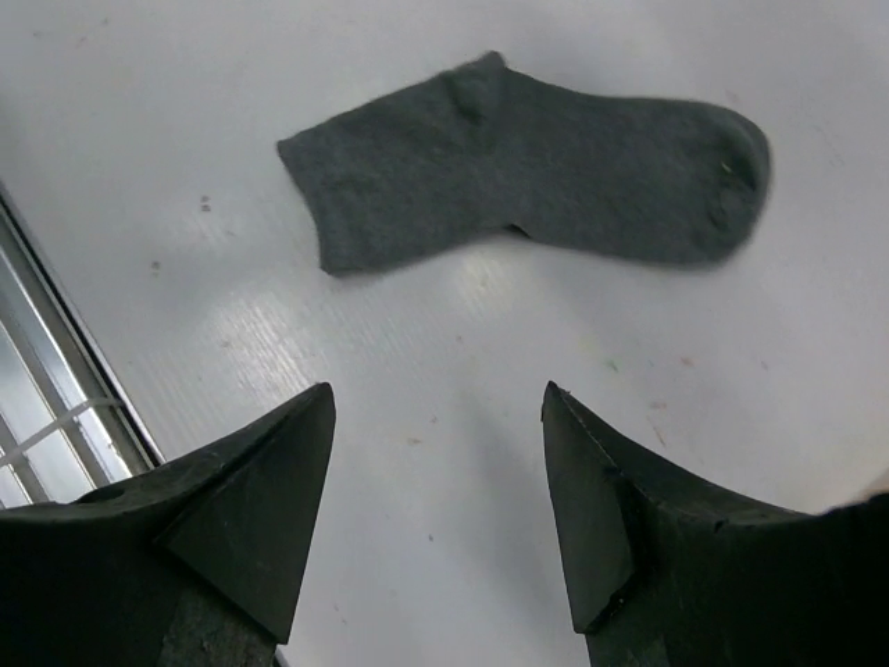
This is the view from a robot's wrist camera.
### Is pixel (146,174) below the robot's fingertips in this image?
Nope

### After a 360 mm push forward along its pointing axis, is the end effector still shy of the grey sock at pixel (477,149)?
Nope

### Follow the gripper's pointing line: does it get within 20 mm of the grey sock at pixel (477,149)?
Nope

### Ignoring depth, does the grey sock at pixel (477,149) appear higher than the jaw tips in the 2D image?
Yep

